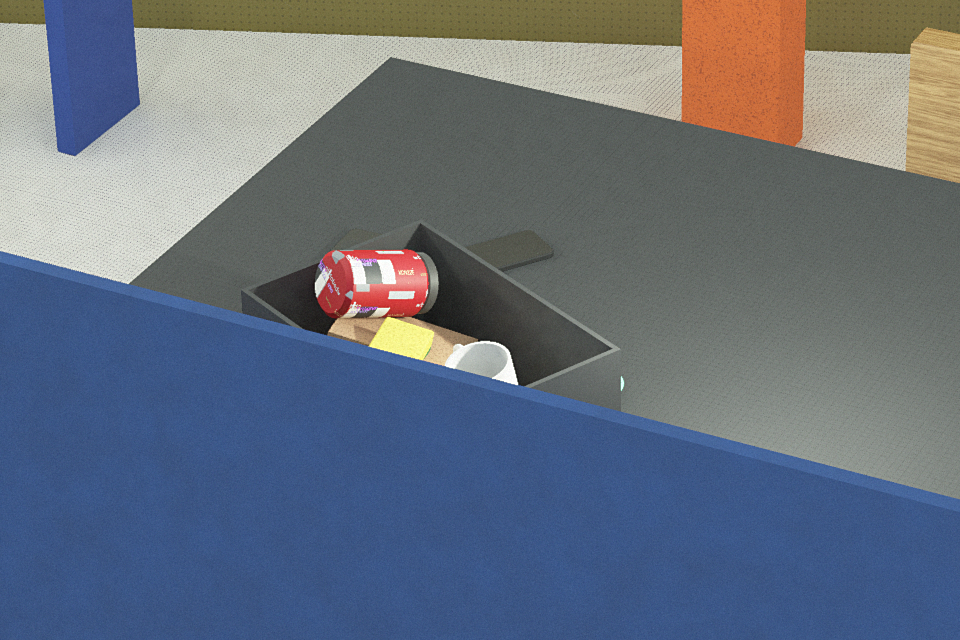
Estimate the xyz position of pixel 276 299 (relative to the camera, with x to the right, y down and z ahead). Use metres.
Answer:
(-0.238, -0.024, 4.297)

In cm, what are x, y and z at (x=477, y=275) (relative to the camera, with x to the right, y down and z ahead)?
(-0.3, -5.2, 432.2)

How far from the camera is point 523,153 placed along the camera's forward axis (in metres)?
4.885

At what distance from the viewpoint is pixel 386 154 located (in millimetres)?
4891

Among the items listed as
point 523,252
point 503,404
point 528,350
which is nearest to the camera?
point 503,404

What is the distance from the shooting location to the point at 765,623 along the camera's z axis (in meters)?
3.643

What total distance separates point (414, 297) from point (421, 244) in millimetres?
135

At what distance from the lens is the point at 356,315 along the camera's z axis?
167.80 inches

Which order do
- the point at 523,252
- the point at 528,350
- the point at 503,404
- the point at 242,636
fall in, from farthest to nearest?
the point at 523,252 → the point at 528,350 → the point at 242,636 → the point at 503,404

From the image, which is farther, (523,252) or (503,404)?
(523,252)

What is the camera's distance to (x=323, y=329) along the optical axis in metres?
4.364

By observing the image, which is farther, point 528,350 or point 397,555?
point 528,350

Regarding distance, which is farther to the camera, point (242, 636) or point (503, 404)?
point (242, 636)

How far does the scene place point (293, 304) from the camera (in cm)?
431.7

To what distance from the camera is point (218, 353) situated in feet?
12.525

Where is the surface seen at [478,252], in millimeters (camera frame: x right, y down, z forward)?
(-2, -85, 4648)

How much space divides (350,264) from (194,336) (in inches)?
17.61

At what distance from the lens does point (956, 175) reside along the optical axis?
609.4 cm

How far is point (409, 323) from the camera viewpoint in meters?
4.313

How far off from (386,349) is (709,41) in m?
2.320

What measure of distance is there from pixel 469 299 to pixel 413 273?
0.338 ft

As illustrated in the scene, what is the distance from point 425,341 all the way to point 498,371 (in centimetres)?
10.2

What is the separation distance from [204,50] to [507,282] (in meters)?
2.713
